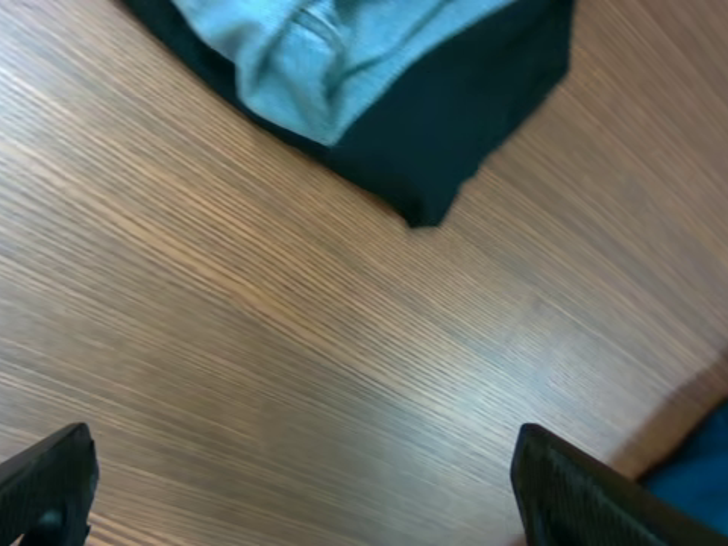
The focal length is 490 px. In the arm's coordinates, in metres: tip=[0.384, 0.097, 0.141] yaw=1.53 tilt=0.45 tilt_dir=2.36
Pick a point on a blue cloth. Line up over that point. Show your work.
Blue cloth: at (724, 480)
Spot straight below the gripper: (208, 302)
Error right in the picture ≈ 0.352 m
Error up in the picture ≈ -0.139 m
Picture right, in the arm's axes = (cos(yaw), sin(yaw)) = (cos(1.53), sin(1.53)) = (0.041, 0.999)
Picture up, in the arm's axes = (-sin(yaw), cos(yaw)) = (-0.999, 0.041)
Move = error right * picture right + error up * picture up = 0.352 * (0.041, 0.999) + (-0.139) * (-0.999, 0.041) = (0.153, 0.346) m
Target = tip + move = (0.384, 0.097) + (0.153, 0.346) = (0.537, 0.443) m
Length of the move = sqrt(0.153^2 + 0.346^2) = 0.378 m
Lined up before the move (within 0.02 m)? 0.378 >= 0.02, so no
